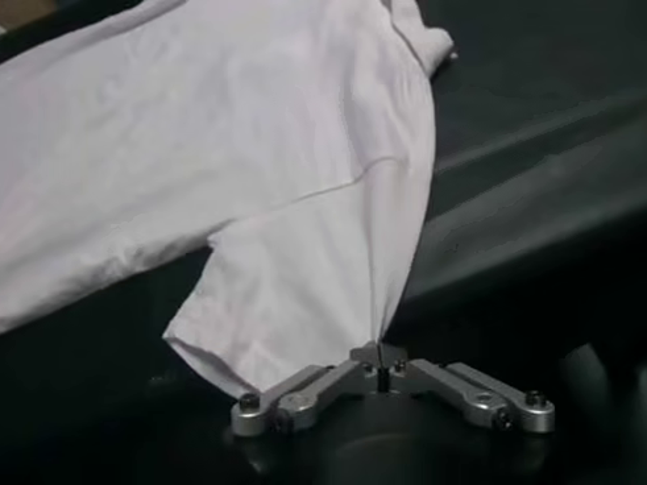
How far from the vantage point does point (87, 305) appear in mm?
323

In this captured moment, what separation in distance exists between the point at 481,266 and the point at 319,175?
0.132 m

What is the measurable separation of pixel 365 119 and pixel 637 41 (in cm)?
19.9

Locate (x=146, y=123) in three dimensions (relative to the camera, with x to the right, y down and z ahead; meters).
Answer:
(-0.161, -0.110, 0.412)

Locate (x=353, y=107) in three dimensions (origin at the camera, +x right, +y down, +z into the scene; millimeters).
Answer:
(23, -101, 326)

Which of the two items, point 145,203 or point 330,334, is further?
point 145,203

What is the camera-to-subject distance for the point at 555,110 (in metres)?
0.281

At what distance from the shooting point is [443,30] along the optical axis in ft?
1.123

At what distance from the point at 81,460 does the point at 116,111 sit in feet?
1.029

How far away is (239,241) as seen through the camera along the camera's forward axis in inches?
11.22

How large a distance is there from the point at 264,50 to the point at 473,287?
30.3cm

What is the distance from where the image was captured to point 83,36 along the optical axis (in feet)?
1.752

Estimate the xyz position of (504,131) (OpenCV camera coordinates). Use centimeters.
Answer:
(12.3, -7.6, 28.6)

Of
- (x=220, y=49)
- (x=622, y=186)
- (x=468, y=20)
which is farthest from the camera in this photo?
(x=220, y=49)

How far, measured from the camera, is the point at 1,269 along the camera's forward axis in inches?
14.43

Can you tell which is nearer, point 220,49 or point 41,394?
point 41,394

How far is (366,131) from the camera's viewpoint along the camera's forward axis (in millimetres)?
307

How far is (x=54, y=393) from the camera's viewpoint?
0.294 metres

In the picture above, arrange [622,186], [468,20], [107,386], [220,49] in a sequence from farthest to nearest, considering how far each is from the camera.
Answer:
[220,49] → [468,20] → [107,386] → [622,186]

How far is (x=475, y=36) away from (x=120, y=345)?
1.151 feet

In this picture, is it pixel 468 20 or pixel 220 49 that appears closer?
pixel 468 20

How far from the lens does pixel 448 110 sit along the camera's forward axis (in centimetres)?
31.0

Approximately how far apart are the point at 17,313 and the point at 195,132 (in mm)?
192
